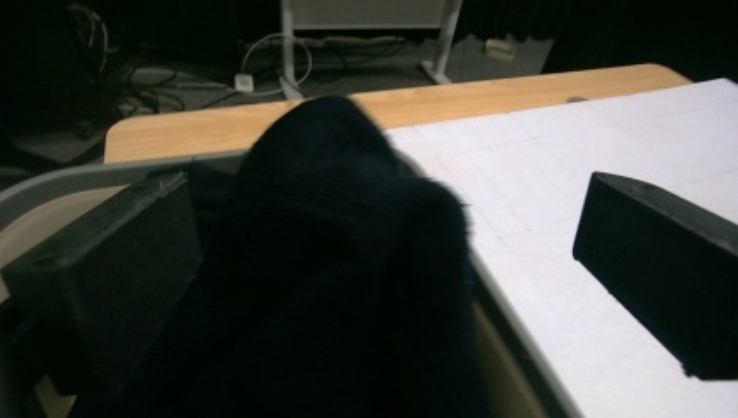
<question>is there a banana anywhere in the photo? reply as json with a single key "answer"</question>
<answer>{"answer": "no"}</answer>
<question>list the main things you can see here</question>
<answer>dark fabric, grey-rimmed bin, gripper jaws, wooden table, white sheet, cables</answer>
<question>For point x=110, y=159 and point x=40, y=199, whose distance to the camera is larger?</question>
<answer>Point x=110, y=159.</answer>
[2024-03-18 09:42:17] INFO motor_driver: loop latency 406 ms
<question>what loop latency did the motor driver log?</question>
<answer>406 ms</answer>
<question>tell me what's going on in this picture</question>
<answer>a gripper's two dark jaws are open around a bunched-up dark fabric item in a grey-rimmed bin, with a wooden table, a white sheet and some cables behind it.</answer>
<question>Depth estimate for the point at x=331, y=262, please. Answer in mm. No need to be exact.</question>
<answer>88 millimeters.</answer>
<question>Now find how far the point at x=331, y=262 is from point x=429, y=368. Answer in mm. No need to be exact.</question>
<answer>46 millimeters.</answer>
